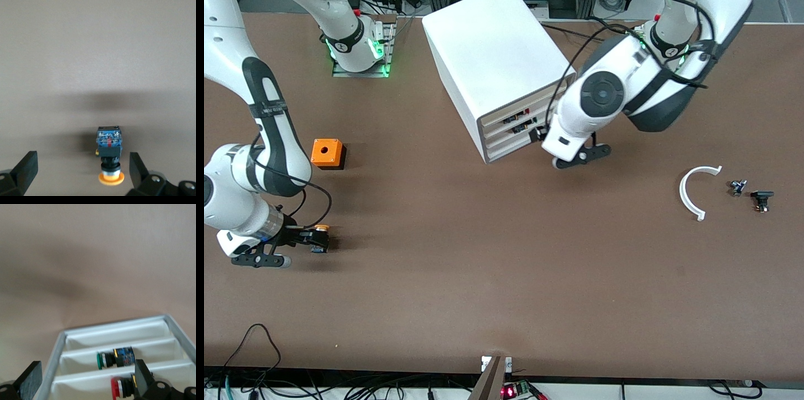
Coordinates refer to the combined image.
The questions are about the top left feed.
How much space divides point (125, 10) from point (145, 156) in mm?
226

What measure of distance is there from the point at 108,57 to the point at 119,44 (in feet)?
0.081

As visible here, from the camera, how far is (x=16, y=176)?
112 millimetres

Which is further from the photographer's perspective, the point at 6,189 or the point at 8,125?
the point at 8,125

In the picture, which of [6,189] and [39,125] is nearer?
[6,189]

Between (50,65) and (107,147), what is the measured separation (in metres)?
0.151

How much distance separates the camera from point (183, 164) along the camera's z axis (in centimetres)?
24.8

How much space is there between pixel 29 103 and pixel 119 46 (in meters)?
0.168

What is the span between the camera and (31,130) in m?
0.257

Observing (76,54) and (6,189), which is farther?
(76,54)

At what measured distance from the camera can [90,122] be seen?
25.1 centimetres

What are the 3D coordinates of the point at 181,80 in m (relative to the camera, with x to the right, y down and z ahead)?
(0.125, -0.026, 0.238)

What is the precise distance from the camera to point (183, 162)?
9.73 inches

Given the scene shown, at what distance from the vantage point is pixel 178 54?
23.6 centimetres

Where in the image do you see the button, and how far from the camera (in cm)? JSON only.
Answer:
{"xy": [109, 153], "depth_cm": 22.2}

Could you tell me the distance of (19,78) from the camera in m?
0.252

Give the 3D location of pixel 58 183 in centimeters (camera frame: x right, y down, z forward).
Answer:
(-6.5, 14.4, 26.2)

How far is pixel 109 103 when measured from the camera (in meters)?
0.247
